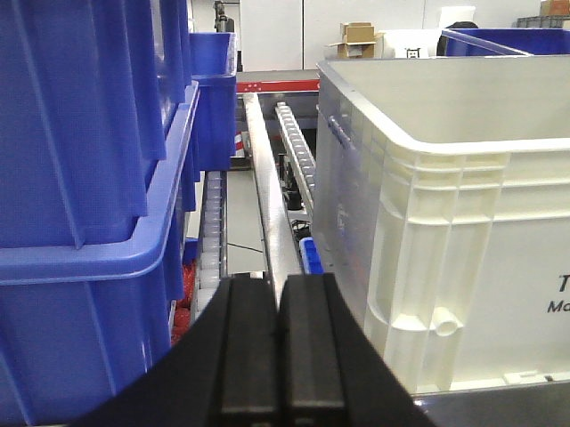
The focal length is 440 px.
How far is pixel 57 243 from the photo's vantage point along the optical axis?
0.847 feet

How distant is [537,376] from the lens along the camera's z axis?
0.35m

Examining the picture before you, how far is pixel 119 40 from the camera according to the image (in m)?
0.24

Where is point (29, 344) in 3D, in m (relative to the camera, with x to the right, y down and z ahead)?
(-0.152, 0.096, 0.284)

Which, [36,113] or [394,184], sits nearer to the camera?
[36,113]

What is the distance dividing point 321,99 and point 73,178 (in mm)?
291

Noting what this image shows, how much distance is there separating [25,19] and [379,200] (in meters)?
0.22

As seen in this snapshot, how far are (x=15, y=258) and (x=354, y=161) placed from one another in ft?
0.81

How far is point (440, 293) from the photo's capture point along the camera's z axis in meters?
0.31

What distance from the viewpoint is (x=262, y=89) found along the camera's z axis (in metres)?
1.24

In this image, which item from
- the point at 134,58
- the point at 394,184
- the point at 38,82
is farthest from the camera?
the point at 134,58

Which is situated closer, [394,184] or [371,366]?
[371,366]

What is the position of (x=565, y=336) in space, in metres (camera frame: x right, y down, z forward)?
(0.228, 0.111, 0.343)

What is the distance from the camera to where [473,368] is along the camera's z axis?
34.4 centimetres

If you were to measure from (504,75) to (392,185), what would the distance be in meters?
0.35

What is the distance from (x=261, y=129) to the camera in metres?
0.90

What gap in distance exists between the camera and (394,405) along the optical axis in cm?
6.9

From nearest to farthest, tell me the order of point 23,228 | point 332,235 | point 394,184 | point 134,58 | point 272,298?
1. point 272,298
2. point 23,228
3. point 394,184
4. point 134,58
5. point 332,235

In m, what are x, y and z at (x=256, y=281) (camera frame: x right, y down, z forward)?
(-0.003, 0.022, 0.112)

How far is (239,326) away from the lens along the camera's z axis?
95 millimetres

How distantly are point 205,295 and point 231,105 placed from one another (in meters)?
0.39

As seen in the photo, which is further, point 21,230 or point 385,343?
point 385,343

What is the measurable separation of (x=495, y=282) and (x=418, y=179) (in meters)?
0.11
